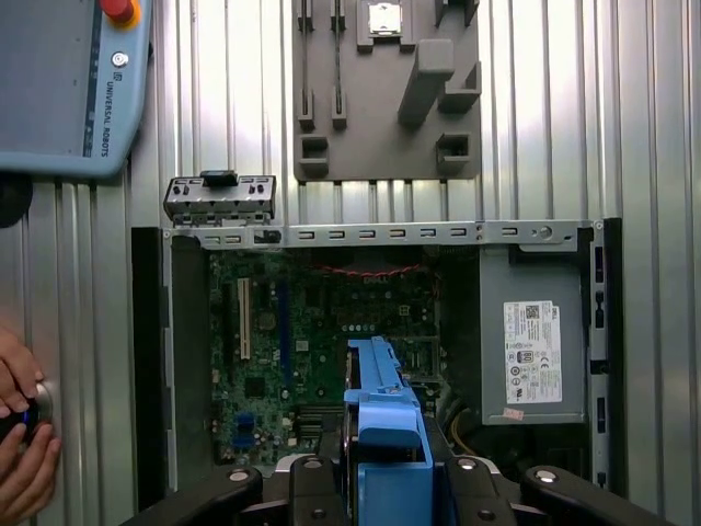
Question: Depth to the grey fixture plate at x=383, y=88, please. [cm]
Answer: 47.7

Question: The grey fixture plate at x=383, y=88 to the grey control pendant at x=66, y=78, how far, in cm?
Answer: 34.0

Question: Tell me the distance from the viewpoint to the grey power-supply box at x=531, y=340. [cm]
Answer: 32.8

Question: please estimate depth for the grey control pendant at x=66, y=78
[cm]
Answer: 45.6

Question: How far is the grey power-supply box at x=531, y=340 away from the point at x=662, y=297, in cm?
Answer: 26.2

